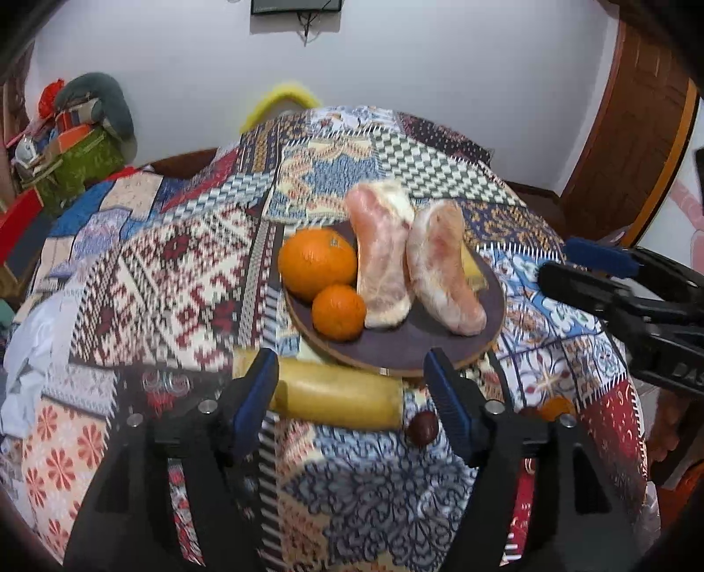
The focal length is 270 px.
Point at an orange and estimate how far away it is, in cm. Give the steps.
Pixel: (316, 259)
Opposite edges: (281, 277), (350, 245)
Apparent span = √((350 - 281)² + (277 - 245)²) = 76 px
True span ≈ 5.8 cm
Depth = focal length · true span / apparent span = 270 · 5.8 / 76 = 20.6 cm
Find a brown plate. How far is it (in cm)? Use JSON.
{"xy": [397, 352], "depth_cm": 18.6}
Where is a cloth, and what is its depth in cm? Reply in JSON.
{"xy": [206, 279], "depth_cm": 20.9}
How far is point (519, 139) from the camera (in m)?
1.374
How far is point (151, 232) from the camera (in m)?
0.241
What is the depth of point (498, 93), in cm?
111.7
